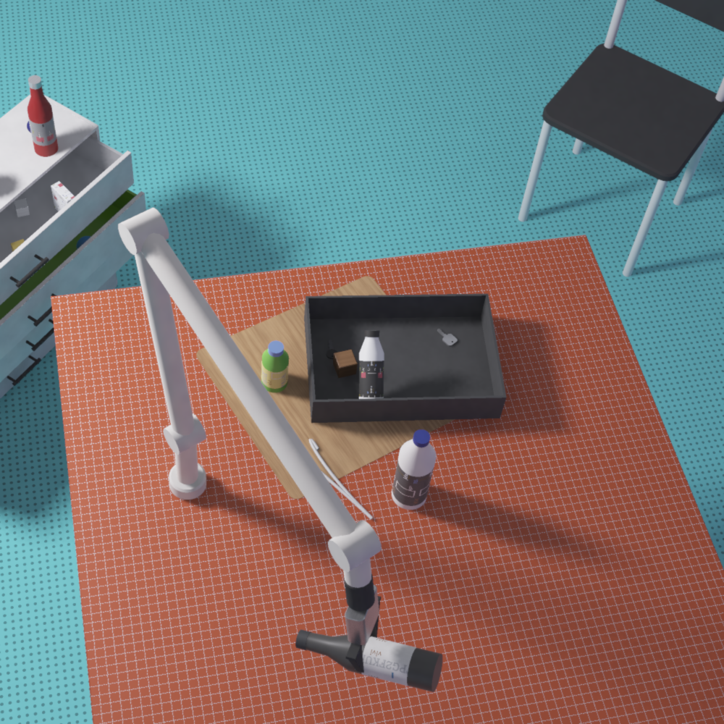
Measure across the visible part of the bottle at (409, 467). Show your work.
Physical span ≈ 6.5 cm
Edge pixels: (397, 465), (431, 473)
Apparent span = √((431 − 397)² + (473 − 465)²) = 35 px
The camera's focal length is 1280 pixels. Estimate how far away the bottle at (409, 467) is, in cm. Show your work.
Depth = focal length × physical span / apparent span = 1280 × 6.5 / 35 = 237.7 cm
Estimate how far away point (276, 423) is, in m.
1.85
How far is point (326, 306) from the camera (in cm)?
263.4
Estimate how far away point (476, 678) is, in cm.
224.0
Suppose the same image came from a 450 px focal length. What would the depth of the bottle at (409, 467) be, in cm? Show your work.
Depth = focal length × physical span / apparent span = 450 × 6.5 / 35 = 83.6 cm
